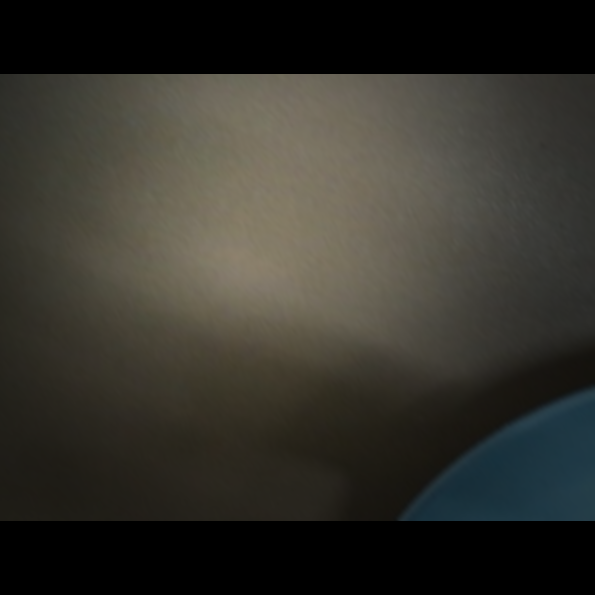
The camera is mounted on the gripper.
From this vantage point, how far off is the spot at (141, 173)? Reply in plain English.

The scene depth at the spot at (141, 173) is 8.3 in.

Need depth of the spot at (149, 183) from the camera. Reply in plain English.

In camera coordinates, the spot at (149, 183) has a depth of 8.3 in.

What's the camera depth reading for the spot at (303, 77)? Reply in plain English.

From the viewpoint of this photo, the spot at (303, 77) is 8.0 in away.

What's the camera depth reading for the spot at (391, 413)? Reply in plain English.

The spot at (391, 413) has a depth from the camera of 8.4 in.

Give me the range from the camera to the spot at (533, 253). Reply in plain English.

The distance between the lens and the spot at (533, 253) is 7.9 in.

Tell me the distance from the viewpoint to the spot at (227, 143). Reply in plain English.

The spot at (227, 143) is at a depth of 8.2 in.

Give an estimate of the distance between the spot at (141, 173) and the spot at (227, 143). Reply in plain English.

The segment joining the spot at (141, 173) and the spot at (227, 143) has a length of 1.0 in.

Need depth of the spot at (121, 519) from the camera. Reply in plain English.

The spot at (121, 519) sits 8.9 in from the camera.

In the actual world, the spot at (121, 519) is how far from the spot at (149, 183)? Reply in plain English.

Taking depth into account, the spot at (121, 519) and the spot at (149, 183) are 3.8 in apart.

